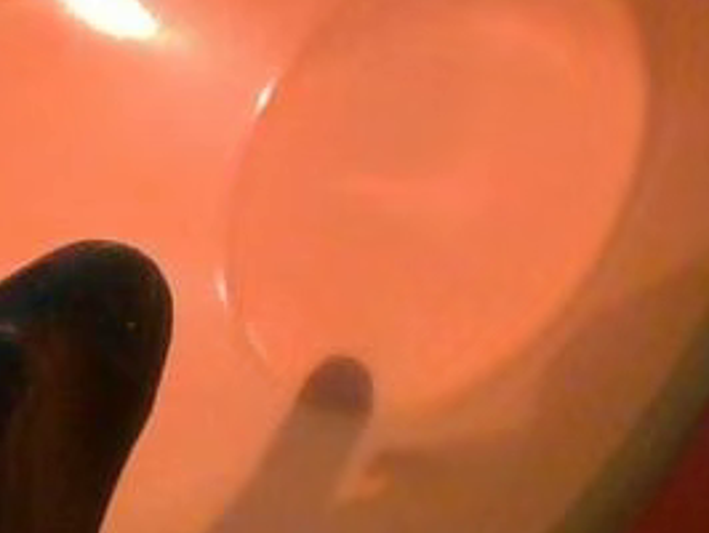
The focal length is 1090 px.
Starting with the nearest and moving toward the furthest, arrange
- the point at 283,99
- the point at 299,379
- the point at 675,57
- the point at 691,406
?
1. the point at 691,406
2. the point at 675,57
3. the point at 299,379
4. the point at 283,99

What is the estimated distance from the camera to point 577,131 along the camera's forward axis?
16.4 centimetres

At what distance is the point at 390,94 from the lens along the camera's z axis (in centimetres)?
19.3

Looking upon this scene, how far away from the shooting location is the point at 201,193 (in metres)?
0.215

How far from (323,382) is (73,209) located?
0.064m

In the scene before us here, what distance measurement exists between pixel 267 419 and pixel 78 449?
97mm

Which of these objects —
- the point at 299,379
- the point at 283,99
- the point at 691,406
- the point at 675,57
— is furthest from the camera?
the point at 283,99

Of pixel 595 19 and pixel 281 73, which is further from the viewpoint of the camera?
pixel 281 73

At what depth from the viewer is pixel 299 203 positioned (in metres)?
0.200

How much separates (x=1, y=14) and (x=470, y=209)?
0.107 m

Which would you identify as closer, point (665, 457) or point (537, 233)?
point (665, 457)

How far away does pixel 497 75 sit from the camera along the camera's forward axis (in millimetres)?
178

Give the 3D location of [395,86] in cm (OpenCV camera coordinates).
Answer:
(0.7, -3.2, 19.3)

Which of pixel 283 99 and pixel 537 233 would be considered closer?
pixel 537 233

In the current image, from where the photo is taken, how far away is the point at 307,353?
7.35 inches

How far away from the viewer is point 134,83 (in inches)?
8.57

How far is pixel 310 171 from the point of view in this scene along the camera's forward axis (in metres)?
0.201

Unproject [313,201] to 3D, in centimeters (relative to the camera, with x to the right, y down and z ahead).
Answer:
(-0.7, -1.2, 19.8)

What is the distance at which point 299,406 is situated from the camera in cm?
18.3

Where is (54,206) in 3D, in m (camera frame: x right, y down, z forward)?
(-0.057, -0.012, 0.210)

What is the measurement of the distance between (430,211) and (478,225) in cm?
1.0

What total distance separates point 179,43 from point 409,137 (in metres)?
0.058
